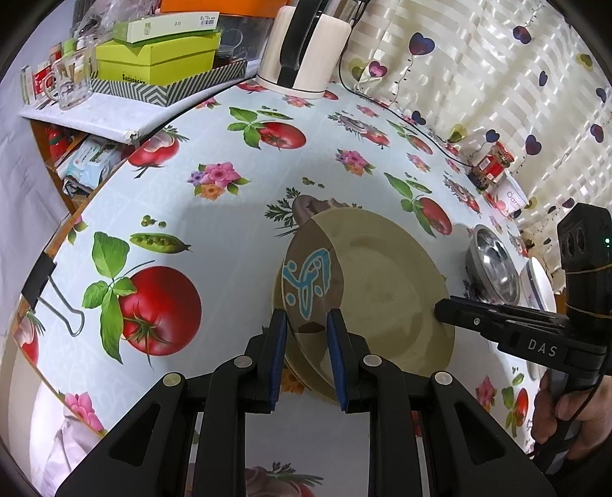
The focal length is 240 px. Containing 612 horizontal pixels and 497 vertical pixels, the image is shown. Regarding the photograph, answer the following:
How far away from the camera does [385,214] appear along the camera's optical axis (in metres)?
0.26

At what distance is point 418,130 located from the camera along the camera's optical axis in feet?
1.63

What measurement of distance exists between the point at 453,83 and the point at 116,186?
0.70 meters

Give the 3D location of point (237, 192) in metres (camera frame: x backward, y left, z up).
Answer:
(-0.212, 0.063, 0.061)

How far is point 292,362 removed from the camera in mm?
120

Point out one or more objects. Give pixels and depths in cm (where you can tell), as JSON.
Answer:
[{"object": "white kettle", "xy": [302, 54]}, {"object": "cream plate", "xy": [375, 291], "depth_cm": 16.8}, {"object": "tomato-print tablecloth", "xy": [214, 237], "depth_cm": 18.3}, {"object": "steel bowl", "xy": [492, 264], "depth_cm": 28.2}, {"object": "white dish", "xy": [541, 281]}]

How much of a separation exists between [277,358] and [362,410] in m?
0.04

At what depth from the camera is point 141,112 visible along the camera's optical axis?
0.773ft

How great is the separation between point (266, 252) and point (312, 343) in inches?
3.71

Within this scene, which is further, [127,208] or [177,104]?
[177,104]

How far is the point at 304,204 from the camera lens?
0.749 ft

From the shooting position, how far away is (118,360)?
0.11m

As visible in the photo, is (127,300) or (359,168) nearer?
(127,300)

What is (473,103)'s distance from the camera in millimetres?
399

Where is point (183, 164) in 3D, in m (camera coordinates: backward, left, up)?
(-0.208, 0.126, 0.096)

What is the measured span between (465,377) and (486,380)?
0.166 feet

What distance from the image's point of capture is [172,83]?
230 millimetres

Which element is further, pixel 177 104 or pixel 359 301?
pixel 177 104
